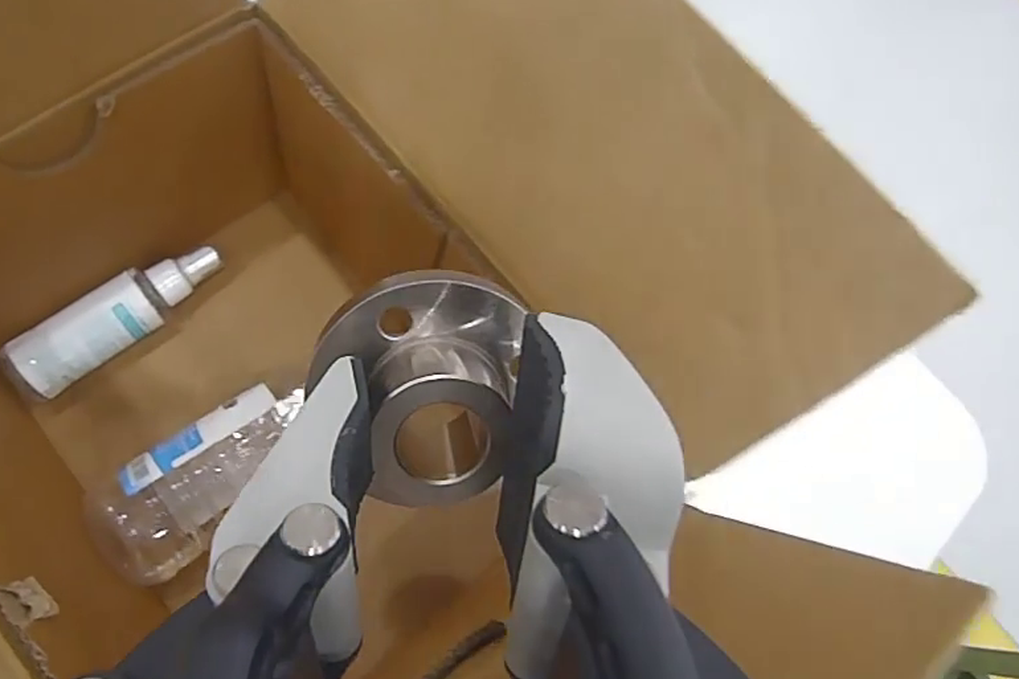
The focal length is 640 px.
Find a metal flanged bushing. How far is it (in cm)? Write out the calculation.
Pixel: (434, 340)
Endpoints: (393, 503), (427, 271)
Apparent span = sqrt((427 - 393)^2 + (503 - 271)^2) = 234 px
Actual span: about 4.7 cm
Distance = focal length * actual span / apparent span = 640 * 4.7 / 234 = 12.9 cm
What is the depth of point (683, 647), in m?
0.074
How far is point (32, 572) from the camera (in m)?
0.260
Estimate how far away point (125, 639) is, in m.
0.292
